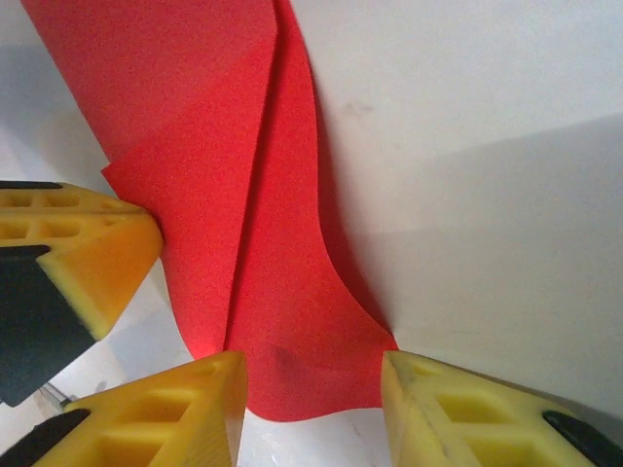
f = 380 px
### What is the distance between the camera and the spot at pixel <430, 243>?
roughly 2.8 inches

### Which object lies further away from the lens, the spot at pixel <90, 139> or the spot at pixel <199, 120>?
the spot at pixel <90, 139>

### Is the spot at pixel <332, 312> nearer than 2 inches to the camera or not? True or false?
false

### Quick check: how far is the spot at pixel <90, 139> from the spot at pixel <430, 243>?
roughly 5.3 inches

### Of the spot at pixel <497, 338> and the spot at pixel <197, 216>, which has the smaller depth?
the spot at pixel <497, 338>

